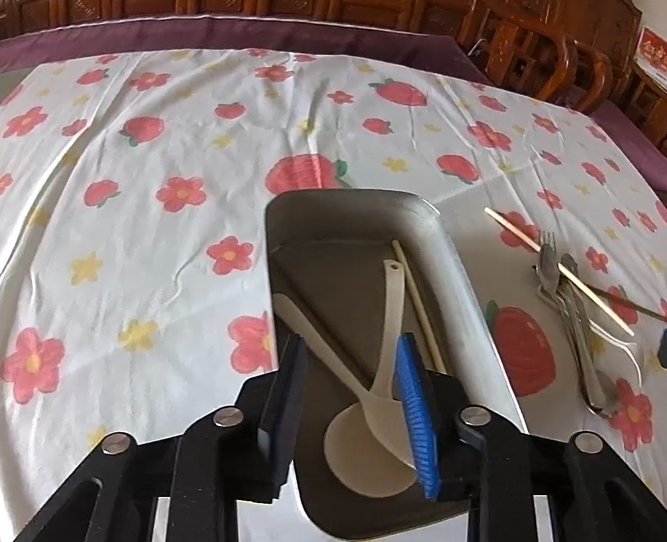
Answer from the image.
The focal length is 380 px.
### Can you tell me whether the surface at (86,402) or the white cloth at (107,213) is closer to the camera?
Comparing how far the surface at (86,402) and the white cloth at (107,213) are from the camera, the nearer is the surface at (86,402).

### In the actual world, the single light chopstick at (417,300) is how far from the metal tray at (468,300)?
distance from the single light chopstick at (417,300) to the metal tray at (468,300) is roughly 2.1 inches

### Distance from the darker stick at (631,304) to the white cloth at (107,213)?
Going straight from the white cloth at (107,213) to the darker stick at (631,304) covers 20.6 inches.

